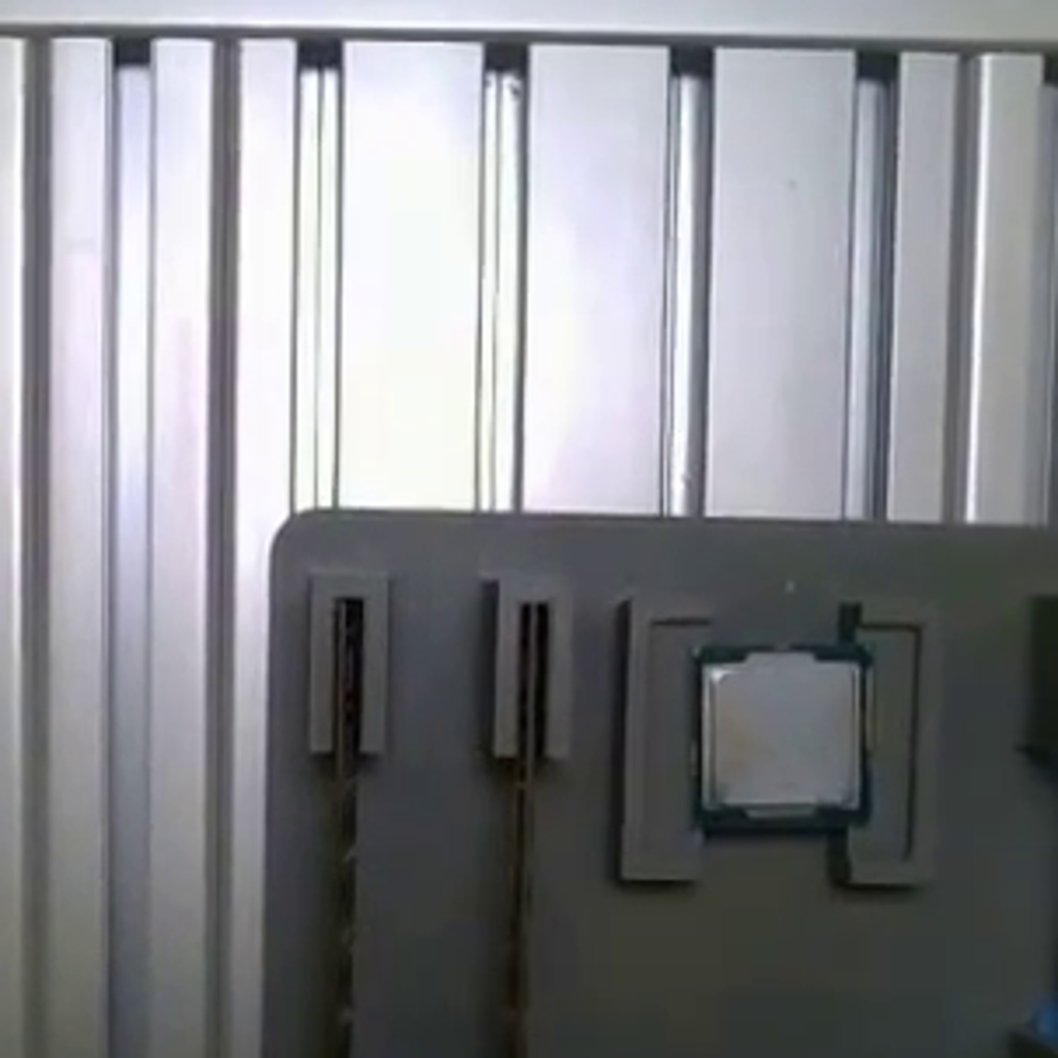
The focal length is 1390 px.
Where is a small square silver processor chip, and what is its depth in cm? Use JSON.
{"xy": [776, 710], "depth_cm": 27.7}
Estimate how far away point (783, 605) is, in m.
0.284
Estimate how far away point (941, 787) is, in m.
0.289
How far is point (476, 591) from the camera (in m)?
0.286
